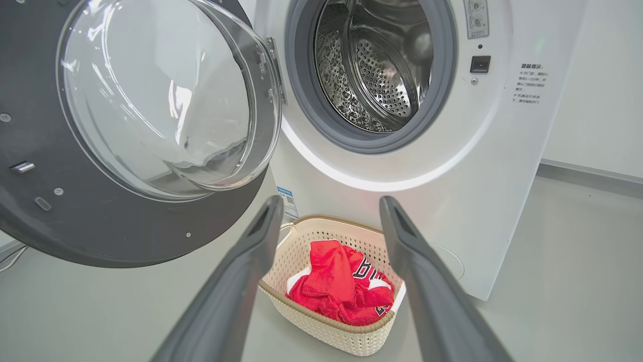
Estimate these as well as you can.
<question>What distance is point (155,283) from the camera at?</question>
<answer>646 millimetres</answer>
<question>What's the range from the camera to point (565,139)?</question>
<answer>709 millimetres</answer>
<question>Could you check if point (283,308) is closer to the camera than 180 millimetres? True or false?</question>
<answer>false</answer>
